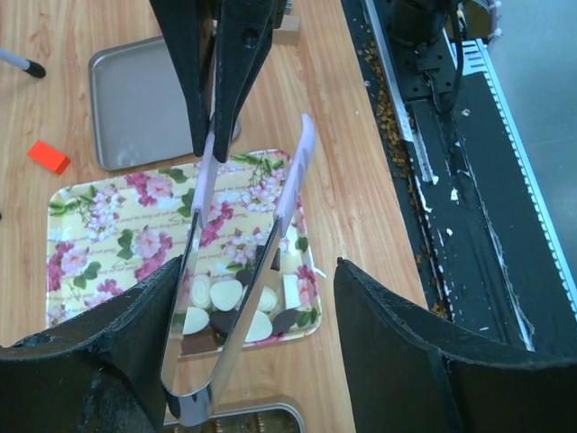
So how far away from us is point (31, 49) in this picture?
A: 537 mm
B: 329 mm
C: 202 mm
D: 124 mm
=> A
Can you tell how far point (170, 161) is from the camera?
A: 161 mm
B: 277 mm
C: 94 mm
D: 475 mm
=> D
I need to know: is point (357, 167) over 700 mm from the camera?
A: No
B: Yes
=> A
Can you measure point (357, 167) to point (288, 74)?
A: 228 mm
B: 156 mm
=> B
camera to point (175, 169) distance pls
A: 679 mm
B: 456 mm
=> B
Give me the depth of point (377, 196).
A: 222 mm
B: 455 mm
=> B
